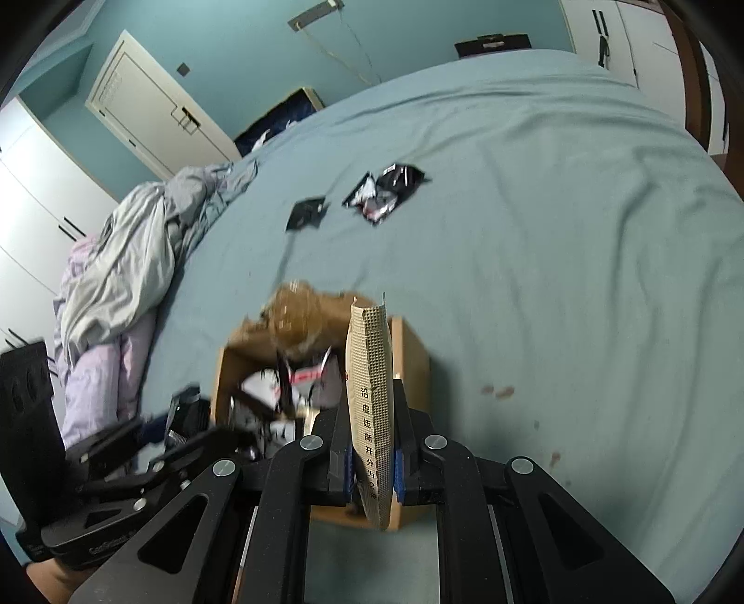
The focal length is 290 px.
[request] How wide is the flat beige sachet from the gripper's point of view?
[reply] roughly 13 mm
[request] what is distance of the flat beige sachet to the camera
[reply] roughly 73 mm
